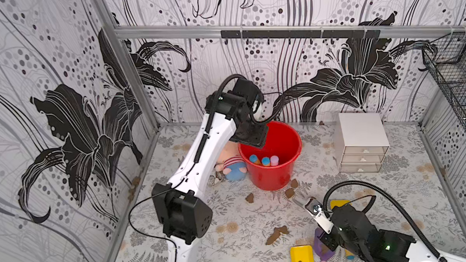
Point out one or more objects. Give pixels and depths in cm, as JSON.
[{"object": "yellow trowel wooden handle", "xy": [302, 257], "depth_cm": 86.3}, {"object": "purple trowel pink handle", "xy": [323, 252], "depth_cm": 87.4}, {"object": "white mini drawer cabinet", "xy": [362, 143], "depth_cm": 97.2}]
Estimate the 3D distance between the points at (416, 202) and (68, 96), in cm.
111.4
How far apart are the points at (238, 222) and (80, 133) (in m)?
0.534
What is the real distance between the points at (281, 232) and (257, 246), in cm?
8.8
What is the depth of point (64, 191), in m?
0.750
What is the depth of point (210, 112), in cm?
58.2
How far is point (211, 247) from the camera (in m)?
0.893
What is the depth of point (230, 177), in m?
1.010
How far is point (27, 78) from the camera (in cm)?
62.7
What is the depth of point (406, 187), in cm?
103.2
